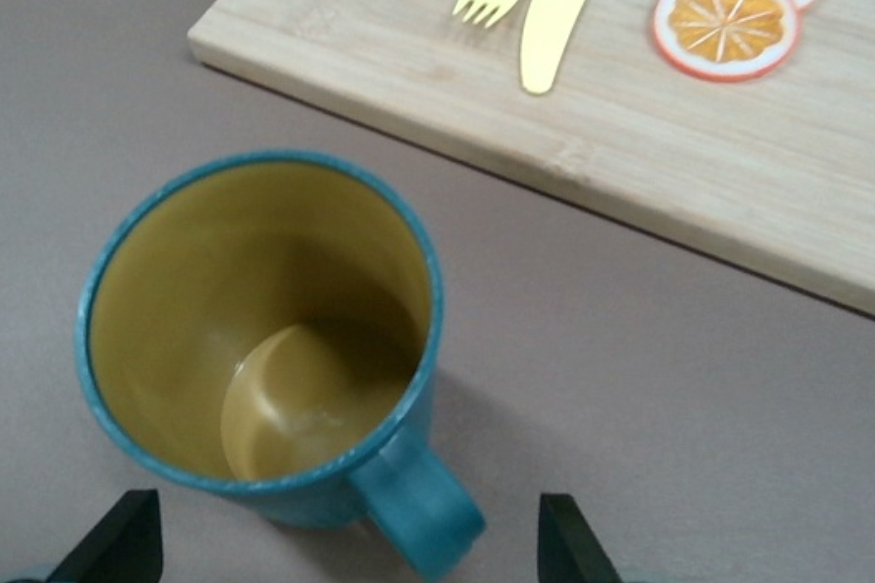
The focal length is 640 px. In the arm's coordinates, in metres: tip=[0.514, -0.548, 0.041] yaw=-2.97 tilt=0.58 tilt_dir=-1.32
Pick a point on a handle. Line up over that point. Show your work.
Handle: pixel (418, 504)
Spot straight below the gripper: (349, 530)
Error right in the image ≈ 0.019 m
Error up in the image ≈ 0.001 m
Image right, in the arm's axes = (cos(yaw), sin(yaw)) = (cos(-2.97), sin(-2.97)) = (-0.985, -0.171)
Image up, in the arm's axes = (-sin(yaw), cos(yaw)) = (0.171, -0.985)
Move = error right · image right + error up · image up = 0.019 · (-0.985, -0.171) + 0.001 · (0.171, -0.985) = (-0.019, -0.004) m
New position = tip + move = (0.514, -0.548) + (-0.019, -0.004) = (0.495, -0.552) m
Distance to move = √((-0.019)² + (-0.004)²) = 0.019 m
Already lined up (within 0.02 m)? 0.019 < 0.02, so yes
